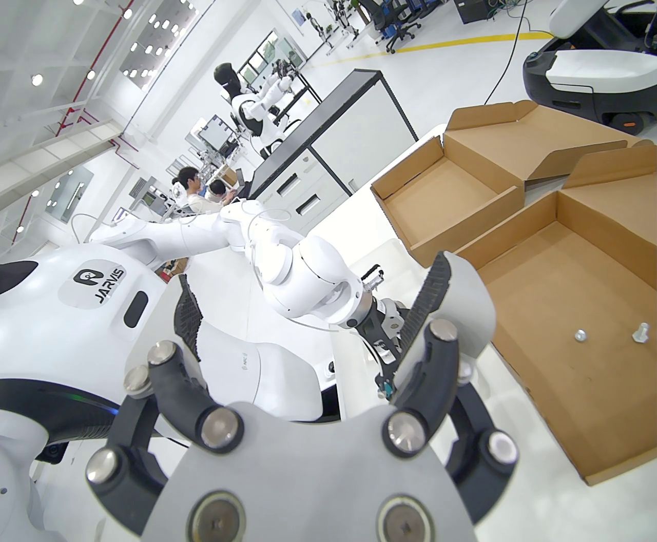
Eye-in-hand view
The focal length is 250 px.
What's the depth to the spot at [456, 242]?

47.4 cm

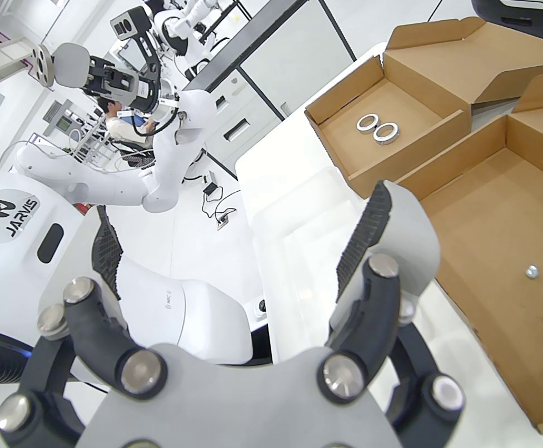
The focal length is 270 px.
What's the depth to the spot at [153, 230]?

325.0 cm

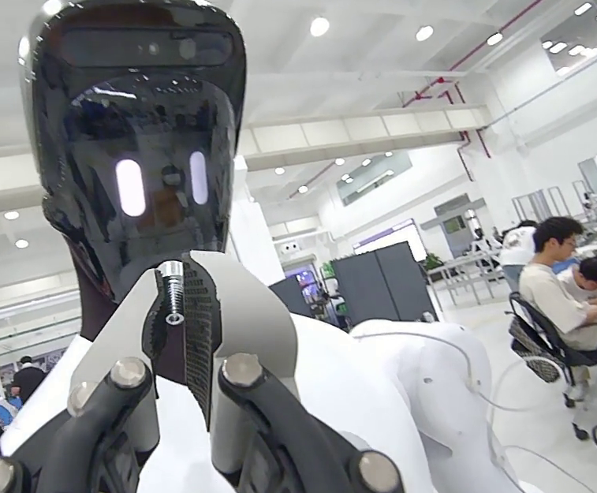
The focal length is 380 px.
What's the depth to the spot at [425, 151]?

695.3 cm

